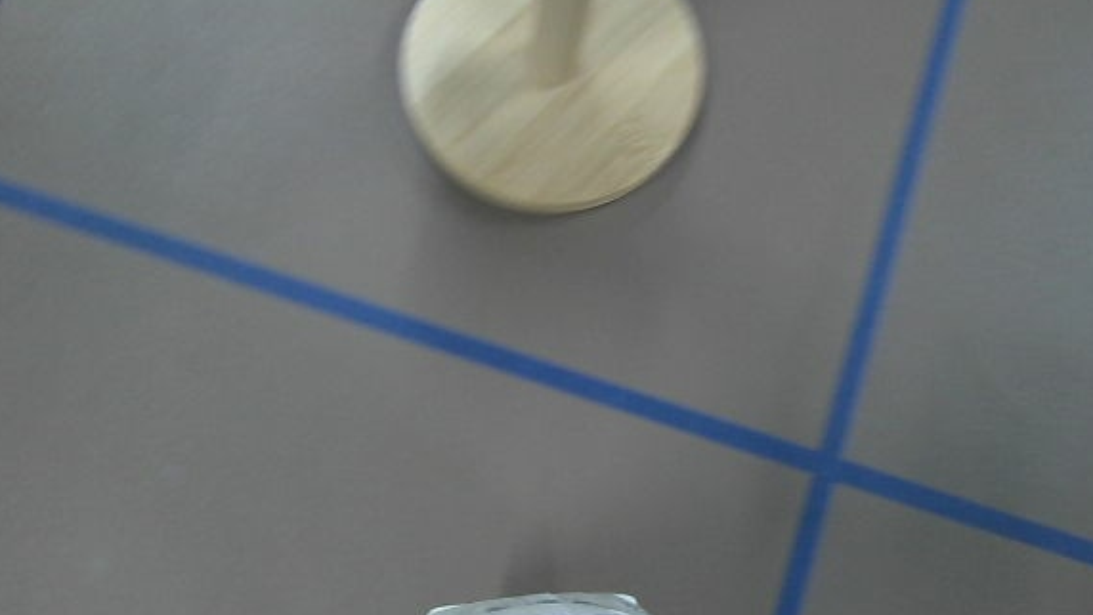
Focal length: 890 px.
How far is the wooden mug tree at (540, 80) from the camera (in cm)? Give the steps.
Actual span ≈ 13.0 cm
Edge pixels: (402, 80), (704, 80)
Span in pixels = 704 - 402 = 302 px
Depth = focal length · actual span / span in pixels = 890 · 13.0 / 302 = 38.3 cm
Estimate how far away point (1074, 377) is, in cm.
38.6
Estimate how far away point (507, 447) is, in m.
0.36
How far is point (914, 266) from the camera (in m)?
0.39
